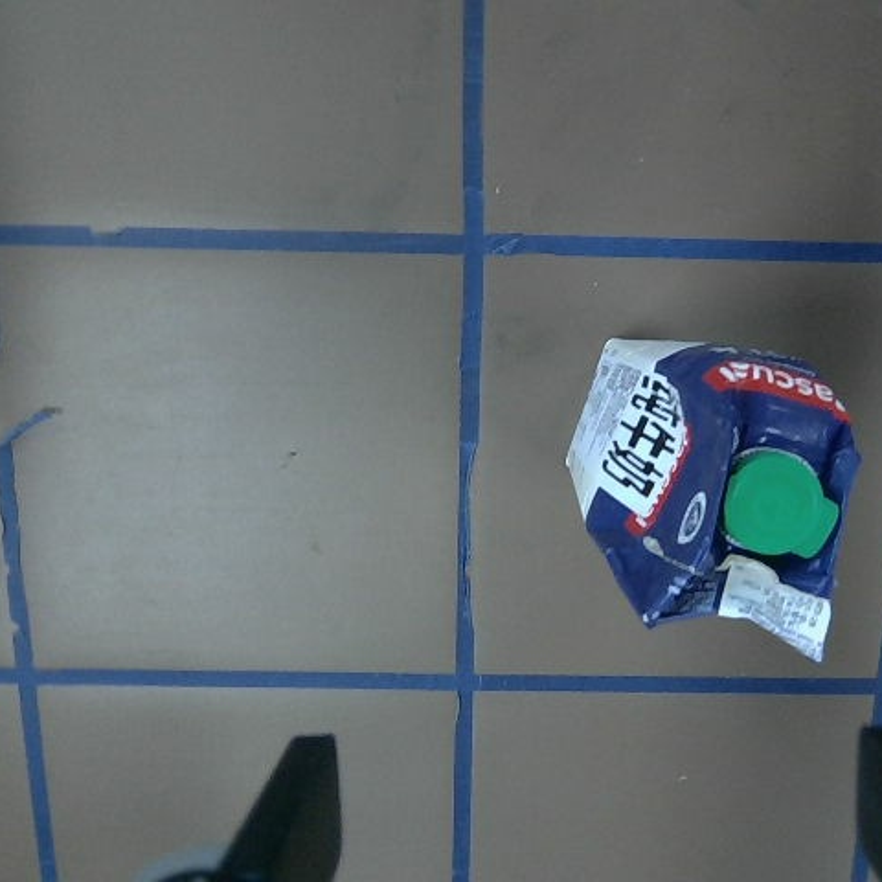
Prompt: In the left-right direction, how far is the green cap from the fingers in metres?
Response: right: 0.064 metres

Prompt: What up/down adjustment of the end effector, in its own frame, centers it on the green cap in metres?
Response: up: 0.024 metres

